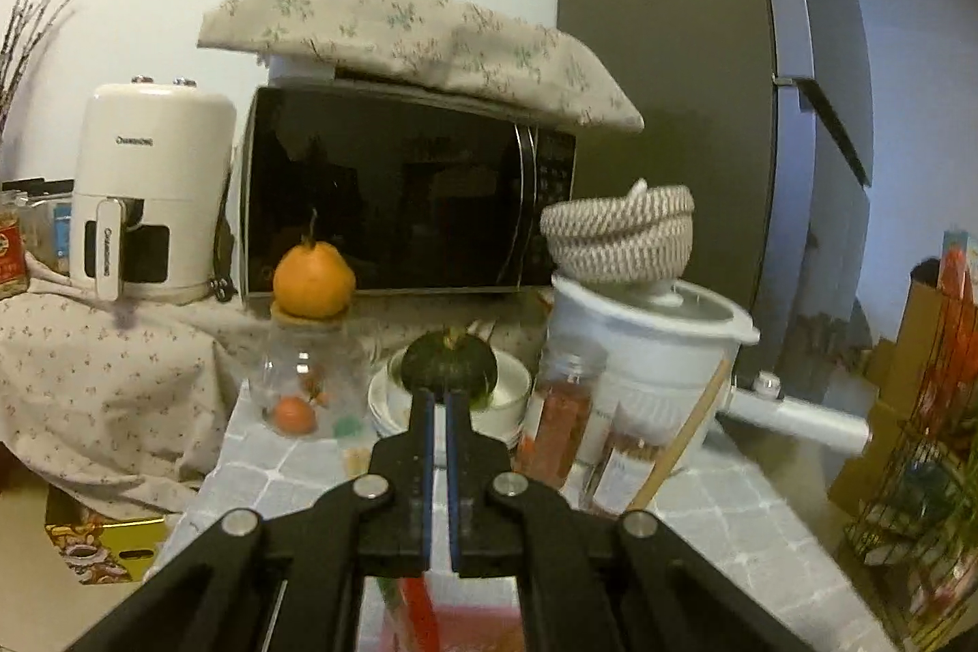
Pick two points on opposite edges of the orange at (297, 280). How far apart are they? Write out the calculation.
Actual span ≈ 7.5 cm
Endpoints: (273, 296), (339, 254)
Span in pixels = √((339 - 273)² + (296 - 254)²) = 78 px
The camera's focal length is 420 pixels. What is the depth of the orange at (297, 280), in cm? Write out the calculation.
Depth = focal length · actual span / span in pixels = 420 · 7.5 / 78 = 40.4 cm
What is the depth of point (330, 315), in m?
0.393
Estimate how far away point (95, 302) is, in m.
0.399
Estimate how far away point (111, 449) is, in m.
0.392
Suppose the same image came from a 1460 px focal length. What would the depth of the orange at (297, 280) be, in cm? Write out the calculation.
Depth = focal length · actual span / span in pixels = 1460 · 7.5 / 78 = 140.4 cm
